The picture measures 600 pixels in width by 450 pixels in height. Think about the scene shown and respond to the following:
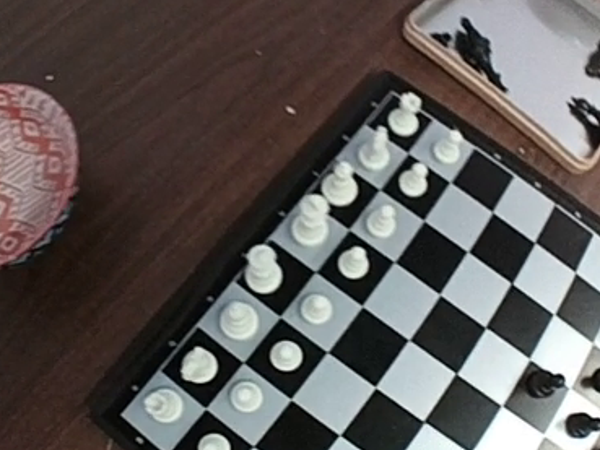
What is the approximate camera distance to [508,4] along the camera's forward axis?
1.321 feet

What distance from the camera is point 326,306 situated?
289 millimetres

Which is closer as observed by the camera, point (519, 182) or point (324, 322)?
point (324, 322)

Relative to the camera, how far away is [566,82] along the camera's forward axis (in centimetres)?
37.6

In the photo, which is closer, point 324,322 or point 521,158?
point 324,322

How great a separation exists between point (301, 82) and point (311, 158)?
0.063 meters

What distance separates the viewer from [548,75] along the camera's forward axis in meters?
0.376

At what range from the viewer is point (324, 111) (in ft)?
1.170

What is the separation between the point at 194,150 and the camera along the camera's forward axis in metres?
0.343

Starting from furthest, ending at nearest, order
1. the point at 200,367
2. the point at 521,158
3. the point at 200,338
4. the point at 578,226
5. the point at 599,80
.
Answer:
1. the point at 599,80
2. the point at 521,158
3. the point at 578,226
4. the point at 200,338
5. the point at 200,367

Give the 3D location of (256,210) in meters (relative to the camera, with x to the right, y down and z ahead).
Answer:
(-0.026, -0.009, 0.330)

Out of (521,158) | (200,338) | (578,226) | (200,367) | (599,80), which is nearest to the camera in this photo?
(200,367)

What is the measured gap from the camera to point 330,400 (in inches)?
10.85

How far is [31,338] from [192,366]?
0.115 meters

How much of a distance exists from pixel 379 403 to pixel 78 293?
0.184 m

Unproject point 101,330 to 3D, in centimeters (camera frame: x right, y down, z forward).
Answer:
(-11.5, 6.2, 30.0)

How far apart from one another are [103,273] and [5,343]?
7.6cm

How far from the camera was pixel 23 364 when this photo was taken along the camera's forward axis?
290 mm

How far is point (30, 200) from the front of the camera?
1.042 feet

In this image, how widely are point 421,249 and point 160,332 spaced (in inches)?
6.04

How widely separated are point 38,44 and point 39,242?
192 millimetres

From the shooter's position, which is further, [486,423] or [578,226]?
[578,226]

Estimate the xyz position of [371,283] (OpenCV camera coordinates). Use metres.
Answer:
(0.039, 0.032, 0.298)
